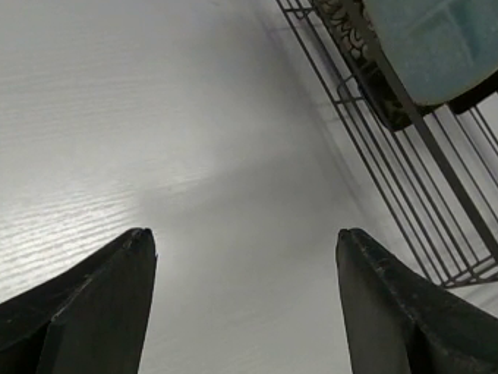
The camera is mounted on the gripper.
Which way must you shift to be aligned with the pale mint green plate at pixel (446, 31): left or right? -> Right
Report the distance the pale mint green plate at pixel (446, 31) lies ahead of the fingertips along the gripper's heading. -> 28.4 cm
